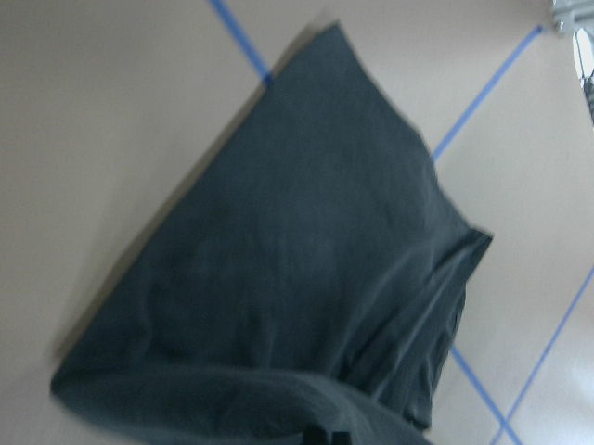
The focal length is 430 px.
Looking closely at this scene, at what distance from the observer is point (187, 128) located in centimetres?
31.8

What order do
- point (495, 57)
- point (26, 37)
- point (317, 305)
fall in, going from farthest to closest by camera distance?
point (495, 57) > point (317, 305) > point (26, 37)

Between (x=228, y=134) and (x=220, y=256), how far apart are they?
95 millimetres

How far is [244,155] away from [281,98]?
5.8 centimetres

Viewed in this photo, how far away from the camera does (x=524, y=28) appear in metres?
0.512

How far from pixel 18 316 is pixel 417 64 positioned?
39.8cm

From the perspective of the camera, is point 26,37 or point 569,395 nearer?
point 26,37

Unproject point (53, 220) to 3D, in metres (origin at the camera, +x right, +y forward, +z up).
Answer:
(-0.158, 0.278, 0.003)

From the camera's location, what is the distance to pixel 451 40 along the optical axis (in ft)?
1.468

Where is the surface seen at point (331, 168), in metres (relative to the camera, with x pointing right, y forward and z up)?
(0.031, 0.393, 0.052)

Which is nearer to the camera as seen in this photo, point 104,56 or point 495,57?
point 104,56

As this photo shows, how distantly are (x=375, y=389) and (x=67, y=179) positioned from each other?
349mm

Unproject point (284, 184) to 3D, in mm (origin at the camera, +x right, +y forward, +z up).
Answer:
(-11, 369, 34)

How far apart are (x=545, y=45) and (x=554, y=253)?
287mm

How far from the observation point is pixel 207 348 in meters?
0.341

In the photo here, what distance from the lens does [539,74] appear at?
0.543 m

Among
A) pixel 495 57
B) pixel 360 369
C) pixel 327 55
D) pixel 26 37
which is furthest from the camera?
pixel 495 57

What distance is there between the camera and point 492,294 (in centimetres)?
55.1

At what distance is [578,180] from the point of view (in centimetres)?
63.6

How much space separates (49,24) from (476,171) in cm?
43.5

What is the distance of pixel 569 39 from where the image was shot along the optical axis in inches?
22.16

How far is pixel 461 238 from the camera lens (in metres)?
0.502

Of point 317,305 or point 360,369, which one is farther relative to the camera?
point 360,369
